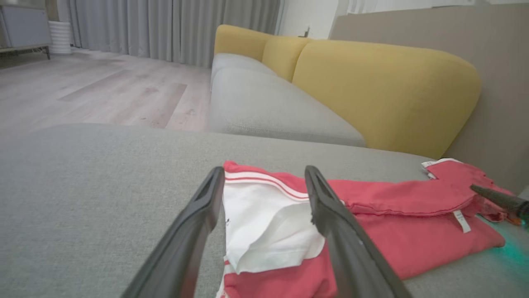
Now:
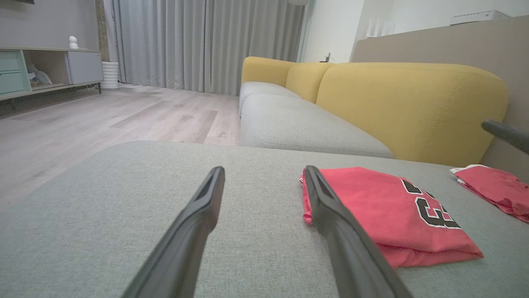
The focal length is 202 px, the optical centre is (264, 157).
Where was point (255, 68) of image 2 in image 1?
[229, 38]
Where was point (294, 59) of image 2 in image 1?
[272, 31]
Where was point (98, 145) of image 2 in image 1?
[43, 122]
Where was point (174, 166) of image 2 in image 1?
[108, 161]
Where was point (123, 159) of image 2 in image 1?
[43, 151]
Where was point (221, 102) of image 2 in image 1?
[191, 75]
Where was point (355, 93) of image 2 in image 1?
[332, 73]
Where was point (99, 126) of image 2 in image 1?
[45, 98]
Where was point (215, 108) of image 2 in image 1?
[184, 81]
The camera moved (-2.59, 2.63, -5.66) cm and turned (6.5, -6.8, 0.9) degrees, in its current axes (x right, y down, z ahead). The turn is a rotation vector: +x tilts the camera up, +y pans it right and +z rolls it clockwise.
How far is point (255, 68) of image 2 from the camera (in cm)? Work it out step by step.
Match in image 1: (229, 38)
Lens distortion: small
Corrected for the turn = (229, 38) rotated by (-6.5, 6.8, -0.9) degrees = (253, 69)
Shift in x = 253 - 255 = -2 px, too small to triangulate
Depth by eye ≈ 278.9 cm
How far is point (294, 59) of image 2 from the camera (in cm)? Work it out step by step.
Match in image 1: (272, 31)
Lens distortion: small
Corrected for the turn = (272, 31) rotated by (-6.5, 6.8, -0.9) degrees = (293, 59)
Shift in x = 293 - 294 = -1 px, too small to triangulate
Depth by eye ≈ 359.4 cm
